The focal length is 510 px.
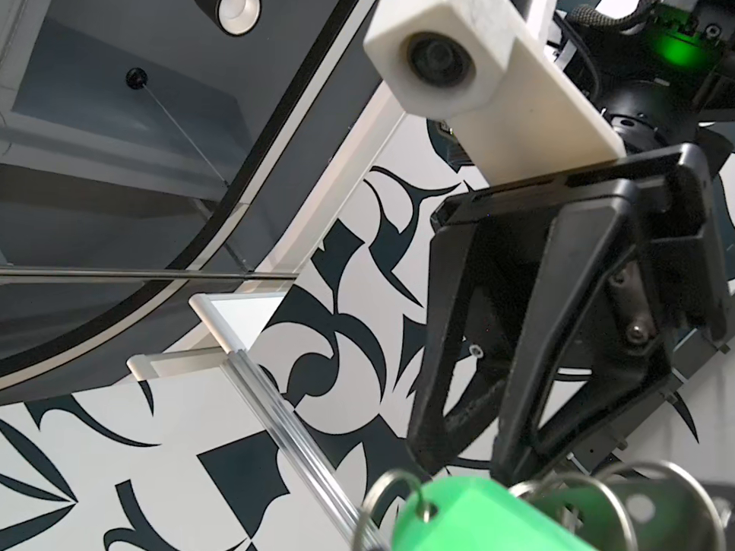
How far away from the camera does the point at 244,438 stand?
80.5 centimetres

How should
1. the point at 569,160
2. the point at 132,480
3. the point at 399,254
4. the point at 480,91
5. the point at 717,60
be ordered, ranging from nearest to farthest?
the point at 480,91
the point at 569,160
the point at 717,60
the point at 132,480
the point at 399,254

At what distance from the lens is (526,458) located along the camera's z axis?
13.5cm

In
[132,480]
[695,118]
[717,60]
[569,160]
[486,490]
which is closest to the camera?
[486,490]

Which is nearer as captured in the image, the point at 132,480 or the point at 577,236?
the point at 577,236

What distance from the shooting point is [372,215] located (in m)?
0.79

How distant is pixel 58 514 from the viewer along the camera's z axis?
0.56 metres

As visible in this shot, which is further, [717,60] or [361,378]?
[361,378]

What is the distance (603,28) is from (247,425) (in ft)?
2.43

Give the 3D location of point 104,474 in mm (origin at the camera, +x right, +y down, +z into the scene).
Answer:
(-310, 225, 630)

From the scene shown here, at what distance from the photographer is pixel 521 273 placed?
18.9 cm

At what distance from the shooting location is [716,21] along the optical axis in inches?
8.58

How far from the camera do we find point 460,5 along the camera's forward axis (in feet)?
0.42

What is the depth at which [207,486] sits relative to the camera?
699 mm

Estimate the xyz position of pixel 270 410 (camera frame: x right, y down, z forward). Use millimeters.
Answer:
(-155, 213, 857)

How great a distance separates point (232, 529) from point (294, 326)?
306 millimetres

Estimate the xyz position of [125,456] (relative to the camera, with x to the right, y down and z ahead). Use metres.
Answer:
(-0.300, 0.215, 0.662)

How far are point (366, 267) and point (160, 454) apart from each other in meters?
0.37

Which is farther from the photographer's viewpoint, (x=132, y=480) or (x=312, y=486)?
(x=312, y=486)

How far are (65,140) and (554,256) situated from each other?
2482 millimetres

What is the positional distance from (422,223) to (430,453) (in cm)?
60.4

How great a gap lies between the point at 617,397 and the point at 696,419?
51.7cm

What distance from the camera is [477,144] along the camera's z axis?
18.8 centimetres
